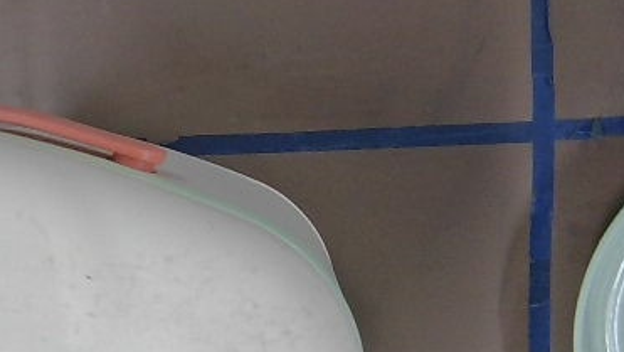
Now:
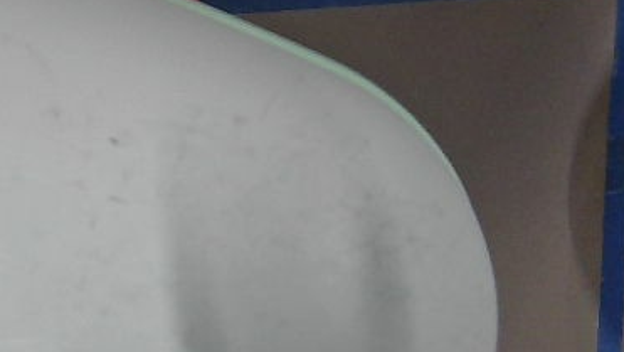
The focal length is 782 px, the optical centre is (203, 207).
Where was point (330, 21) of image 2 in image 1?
[301, 162]
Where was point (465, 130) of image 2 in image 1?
[411, 252]
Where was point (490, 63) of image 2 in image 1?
[430, 198]
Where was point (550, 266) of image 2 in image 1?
out of view
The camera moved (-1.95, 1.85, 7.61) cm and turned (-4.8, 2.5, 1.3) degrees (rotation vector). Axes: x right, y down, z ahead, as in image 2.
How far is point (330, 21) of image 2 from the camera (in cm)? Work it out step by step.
In image 1: (301, 162)
Lens distortion: small
Corrected for the turn = (301, 162) rotated by (4.8, -2.5, -1.3) degrees = (265, 94)
Disparity in y = 94 − 21 = 73 px
Pixels from centre = 94 − 207 = -113 px
Depth = (focal length × move down − pixels from centre × move ahead) ÷ disparity = (782 × 1.85 − (-113) × 7.61) ÷ 73 = (1446.7 − (-859.93)) ÷ 73 = 2306.63 ÷ 73 = 31.6 cm
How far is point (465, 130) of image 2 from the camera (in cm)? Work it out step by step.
In image 1: (411, 252)
Lens distortion: small
Corrected for the turn = (411, 252) rotated by (4.8, -2.5, -1.3) degrees = (375, 182)
Disparity in x = 375 − 465 = -90 px
Pixels from centre = 375 − 203 = 172 px
Depth = (focal length × move right − pixels from centre × move ahead) ÷ disparity = (782 × (-1.95) − 172 × 7.61) ÷ (-90) = (-1524.9 − 1308.92) ÷ (-90) = -2833.82 ÷ (-90) = 31.5 cm
